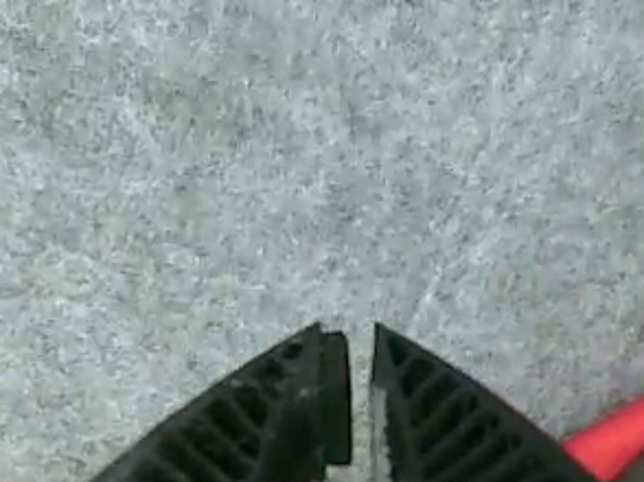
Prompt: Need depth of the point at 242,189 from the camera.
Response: 23.0 cm

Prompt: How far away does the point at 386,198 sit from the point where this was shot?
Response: 23.1 cm

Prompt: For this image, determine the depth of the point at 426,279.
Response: 23.7 cm

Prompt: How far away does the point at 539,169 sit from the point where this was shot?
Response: 23.0 cm

